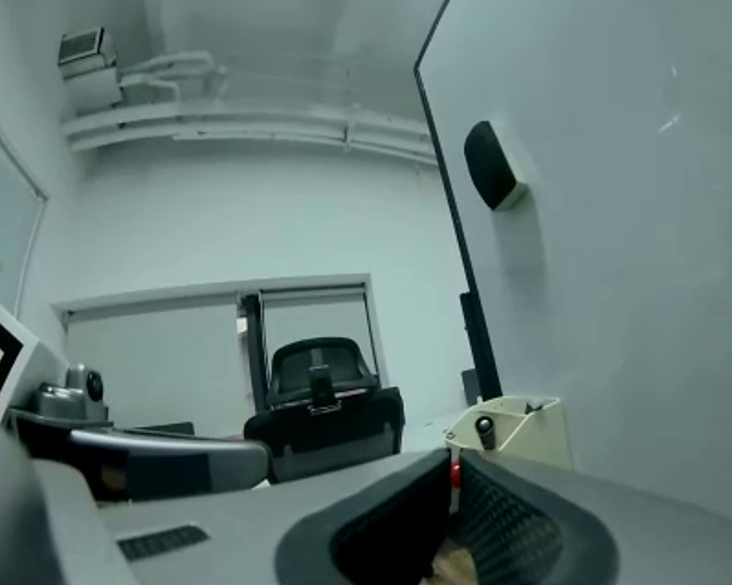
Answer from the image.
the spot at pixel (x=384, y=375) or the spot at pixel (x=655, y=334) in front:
the spot at pixel (x=655, y=334)
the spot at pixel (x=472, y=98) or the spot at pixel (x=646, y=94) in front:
the spot at pixel (x=646, y=94)
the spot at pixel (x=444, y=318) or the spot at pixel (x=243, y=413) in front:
the spot at pixel (x=243, y=413)
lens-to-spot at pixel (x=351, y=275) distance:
7 ft
